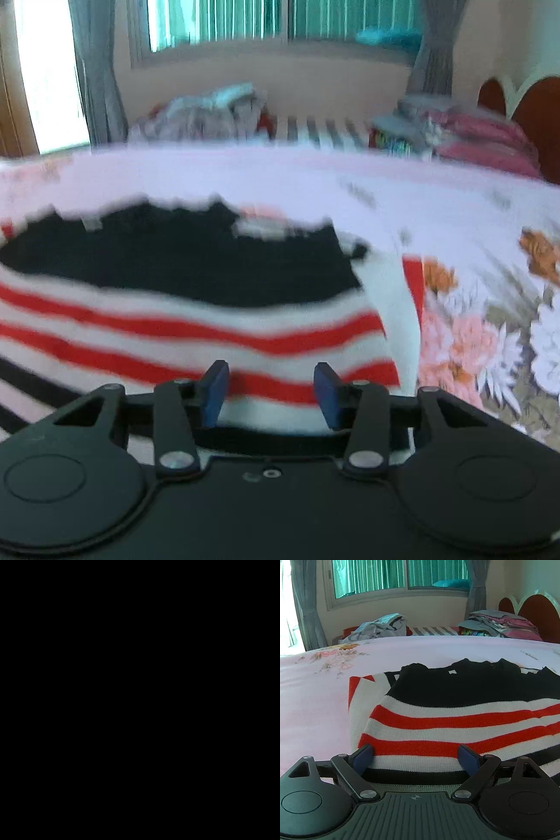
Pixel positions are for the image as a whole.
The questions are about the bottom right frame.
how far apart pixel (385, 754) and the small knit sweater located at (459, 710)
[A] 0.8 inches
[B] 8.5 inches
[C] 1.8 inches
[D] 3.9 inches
[D] 3.9 inches
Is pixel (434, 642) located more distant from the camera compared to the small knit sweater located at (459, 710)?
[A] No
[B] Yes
[B] Yes
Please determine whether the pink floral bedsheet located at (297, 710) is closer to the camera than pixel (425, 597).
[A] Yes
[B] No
[A] Yes
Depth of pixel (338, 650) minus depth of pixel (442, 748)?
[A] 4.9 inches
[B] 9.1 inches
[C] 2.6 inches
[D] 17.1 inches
[B] 9.1 inches
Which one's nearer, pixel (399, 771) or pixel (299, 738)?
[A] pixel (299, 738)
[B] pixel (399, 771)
[B] pixel (399, 771)
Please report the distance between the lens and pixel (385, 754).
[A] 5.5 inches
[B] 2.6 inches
[A] 5.5 inches
